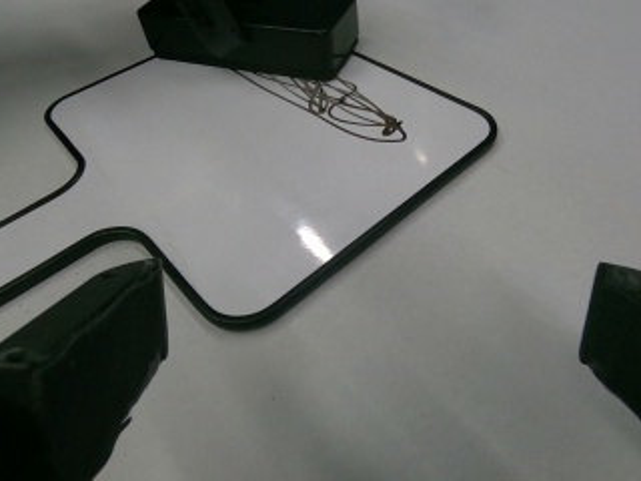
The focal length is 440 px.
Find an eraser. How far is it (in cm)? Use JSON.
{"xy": [257, 33], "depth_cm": 23.8}
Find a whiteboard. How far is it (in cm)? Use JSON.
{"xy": [235, 189], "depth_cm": 19.6}
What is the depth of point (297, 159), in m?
0.20
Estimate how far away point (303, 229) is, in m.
0.18
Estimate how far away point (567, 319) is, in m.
0.15
